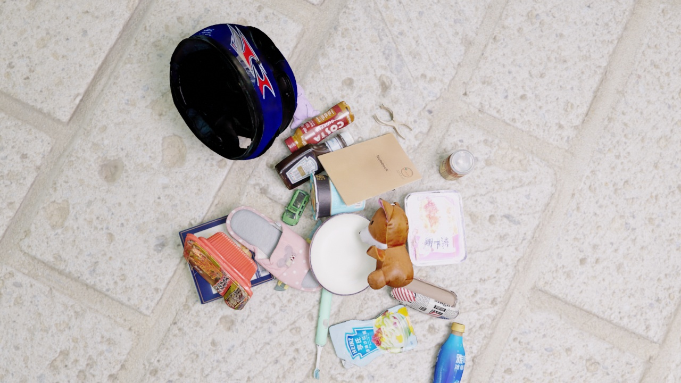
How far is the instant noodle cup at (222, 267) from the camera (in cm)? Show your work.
Edge pixels: (187, 234), (248, 300)
Real size across the line of sight ≈ 19.6 cm
Size in the image = √((248 - 187)² + (300 - 234)²) = 90 px
Focal length ≈ 490 px
Distance = focal length × real size / size in the image = 490 × 19.6 / 90 = 106.7 cm
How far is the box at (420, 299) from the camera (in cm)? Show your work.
Edge pixels: (391, 289), (458, 313)
Real size across the line of sight ≈ 16.5 cm
Size in the image = √((458 - 391)² + (313 - 289)²) = 71 px
Distance = focal length × real size / size in the image = 490 × 16.5 / 71 = 113.9 cm
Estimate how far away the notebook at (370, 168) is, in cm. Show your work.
Edge pixels: (332, 181), (406, 154)
Real size across the line of sight ≈ 18.5 cm
Size in the image = √((406 - 332)² + (181 - 154)²) = 79 px
Distance = focal length × real size / size in the image = 490 × 18.5 / 79 = 114.7 cm
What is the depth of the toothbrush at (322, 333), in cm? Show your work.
Edge pixels: (327, 290), (315, 379)
Real size across the line of sight ≈ 21.0 cm
Size in the image = √((327 - 315)² + (379 - 290)²) = 90 px
Distance = focal length × real size / size in the image = 490 × 21.0 / 90 = 114.3 cm
